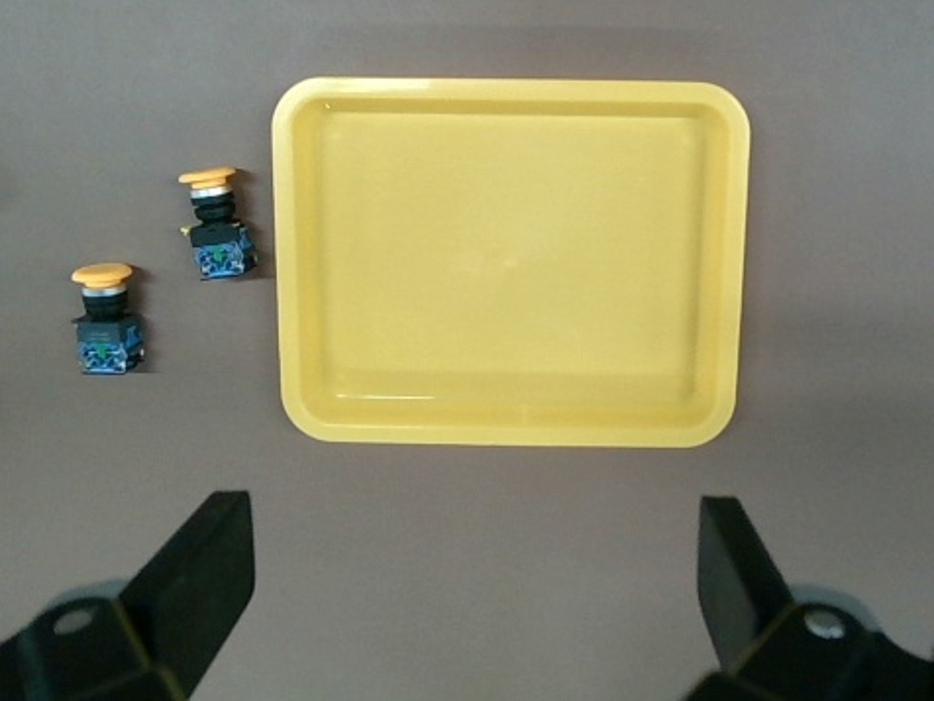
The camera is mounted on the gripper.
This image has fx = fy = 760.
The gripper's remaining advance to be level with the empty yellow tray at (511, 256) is 0.409 metres.
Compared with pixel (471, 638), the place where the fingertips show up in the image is higher.
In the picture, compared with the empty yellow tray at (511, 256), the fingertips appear lower.
